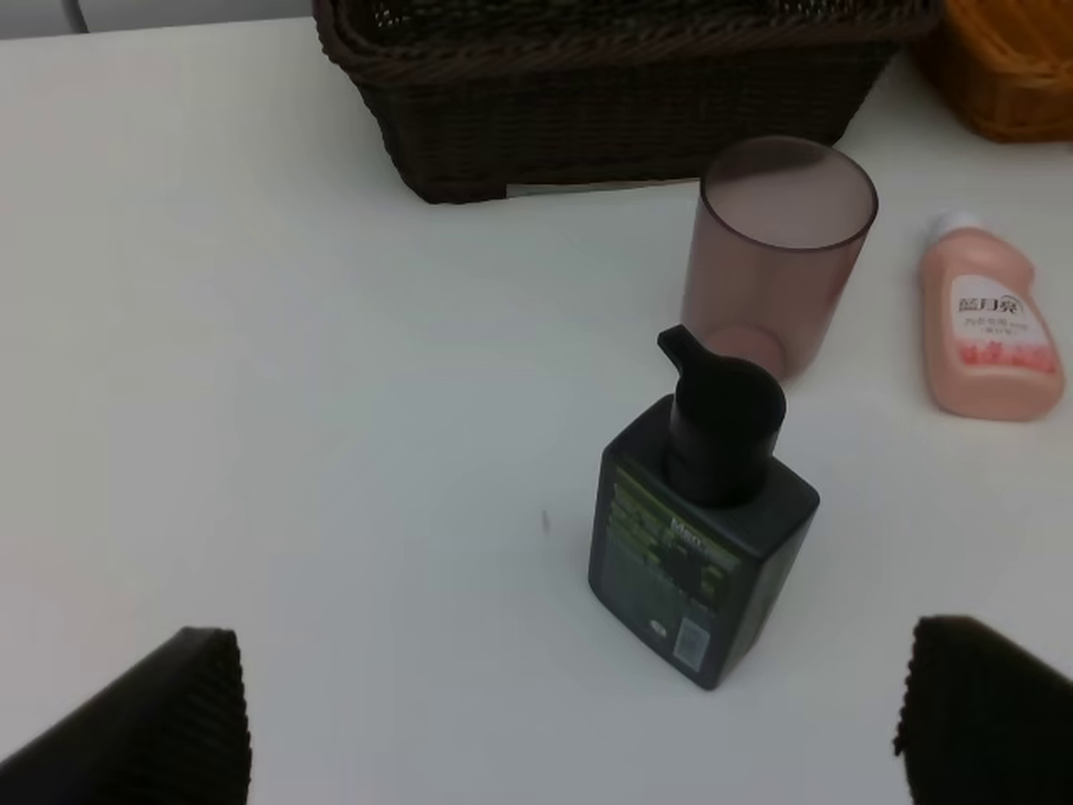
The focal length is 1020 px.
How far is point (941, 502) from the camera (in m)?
0.46
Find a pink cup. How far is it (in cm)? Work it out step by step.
Location: (780, 254)
Edges: (696, 217), (846, 282)
Apparent size = √((846 - 696)² + (282 - 217)²) = 163 px
Actual size ≈ 6.9 cm
Distance from the camera = focal length × actual size / apparent size = 1020 × 6.9 / 163 = 43.2 cm
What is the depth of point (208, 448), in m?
0.47
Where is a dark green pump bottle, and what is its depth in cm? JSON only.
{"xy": [701, 519], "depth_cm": 31.6}
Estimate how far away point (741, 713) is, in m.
0.39
